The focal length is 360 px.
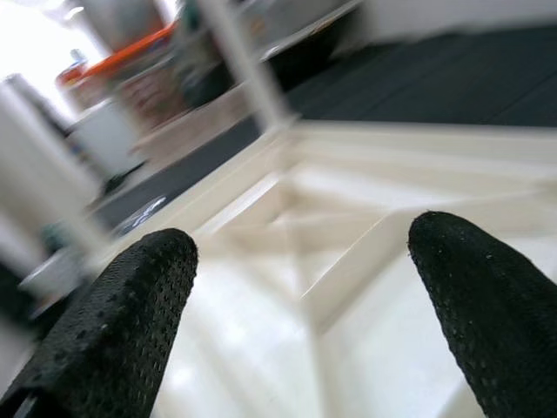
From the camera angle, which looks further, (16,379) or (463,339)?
(463,339)

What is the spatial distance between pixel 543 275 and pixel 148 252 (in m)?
0.080

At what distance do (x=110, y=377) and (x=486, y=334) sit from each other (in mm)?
70

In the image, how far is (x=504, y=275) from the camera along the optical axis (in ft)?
0.222

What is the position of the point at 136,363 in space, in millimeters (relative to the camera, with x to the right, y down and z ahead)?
(-28, 29, 68)

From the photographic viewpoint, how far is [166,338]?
0.082 metres

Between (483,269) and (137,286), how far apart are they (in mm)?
69

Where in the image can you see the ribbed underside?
(305,219)

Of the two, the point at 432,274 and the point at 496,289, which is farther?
the point at 432,274

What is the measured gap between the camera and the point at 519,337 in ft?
0.204

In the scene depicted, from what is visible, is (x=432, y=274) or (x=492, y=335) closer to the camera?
(x=492, y=335)

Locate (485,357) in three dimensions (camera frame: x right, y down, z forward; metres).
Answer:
(0.040, 0.029, 0.070)

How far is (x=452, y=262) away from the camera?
8.0cm

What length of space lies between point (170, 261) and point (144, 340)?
18mm

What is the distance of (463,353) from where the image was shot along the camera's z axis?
76 mm

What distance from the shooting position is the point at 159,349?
78 millimetres

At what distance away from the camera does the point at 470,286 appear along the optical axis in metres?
0.075

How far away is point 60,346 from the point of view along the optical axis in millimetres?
56
